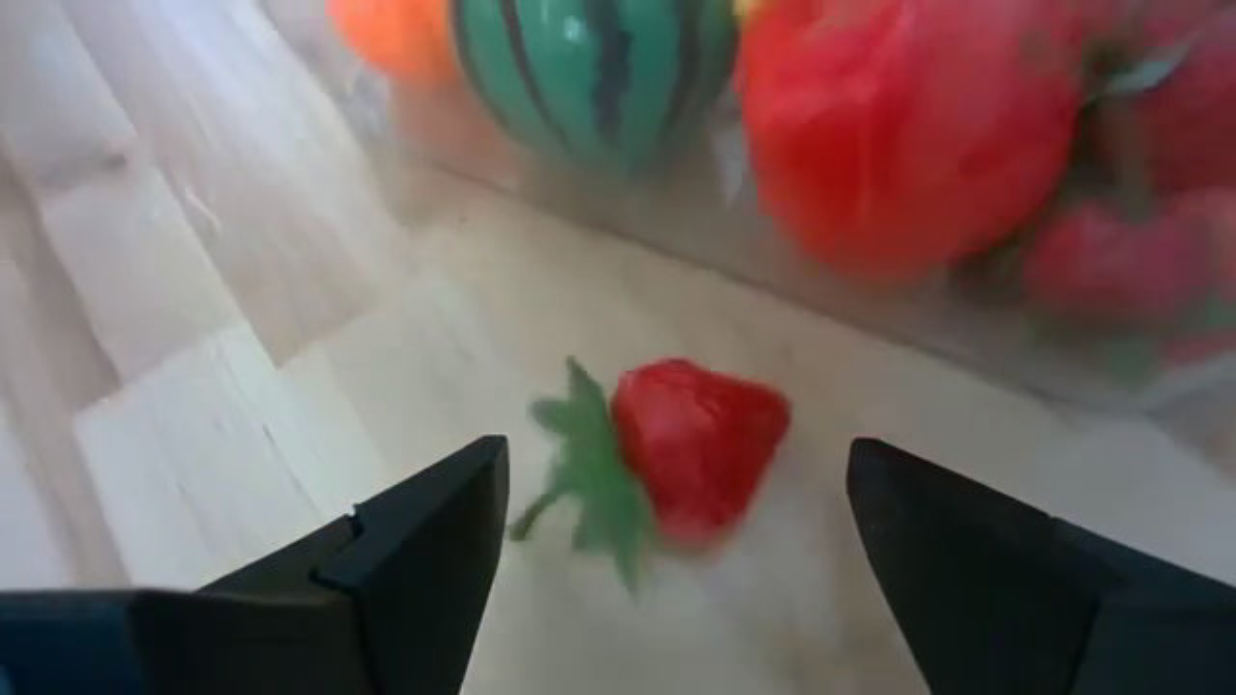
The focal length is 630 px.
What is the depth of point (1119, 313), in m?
0.11
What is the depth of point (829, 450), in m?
0.13
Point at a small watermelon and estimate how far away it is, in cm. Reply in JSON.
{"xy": [599, 74], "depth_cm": 11.3}
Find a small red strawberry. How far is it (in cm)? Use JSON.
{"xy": [667, 452], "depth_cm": 11.3}
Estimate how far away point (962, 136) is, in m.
0.09
